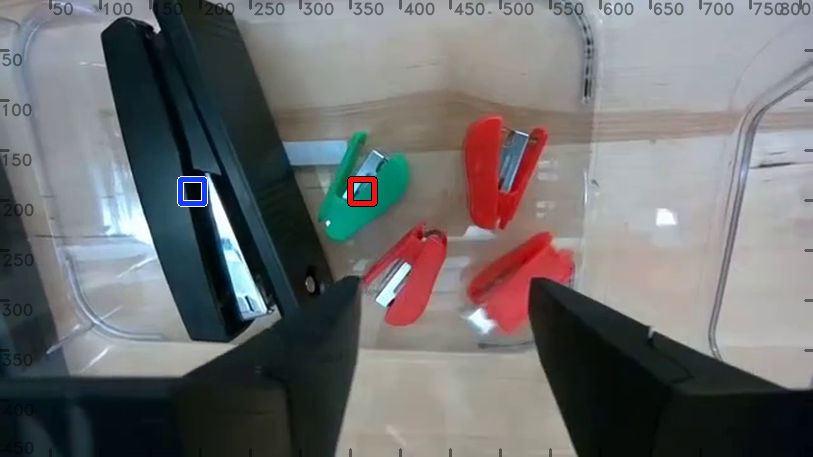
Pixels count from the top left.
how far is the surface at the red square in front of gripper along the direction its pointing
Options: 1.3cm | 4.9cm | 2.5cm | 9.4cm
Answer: 4.9cm
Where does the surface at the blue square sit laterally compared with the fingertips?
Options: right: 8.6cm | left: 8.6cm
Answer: left: 8.6cm
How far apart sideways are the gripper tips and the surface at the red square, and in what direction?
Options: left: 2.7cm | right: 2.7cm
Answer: left: 2.7cm
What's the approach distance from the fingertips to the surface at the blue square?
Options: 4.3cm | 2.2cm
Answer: 4.3cm
